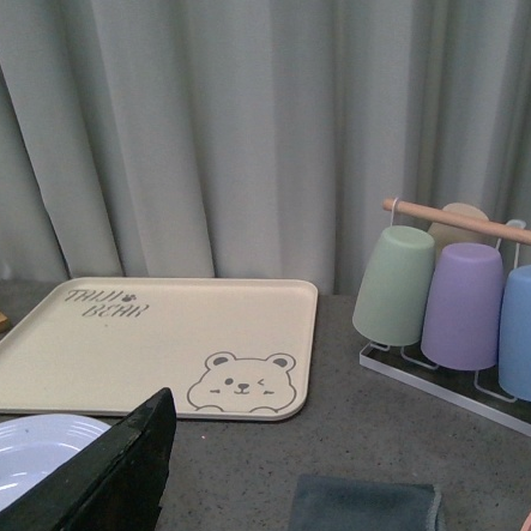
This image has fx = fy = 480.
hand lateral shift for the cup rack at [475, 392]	148 mm to the right
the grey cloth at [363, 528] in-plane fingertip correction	23 mm to the right, then 266 mm down
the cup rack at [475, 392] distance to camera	491 mm
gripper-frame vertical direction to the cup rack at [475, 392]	down
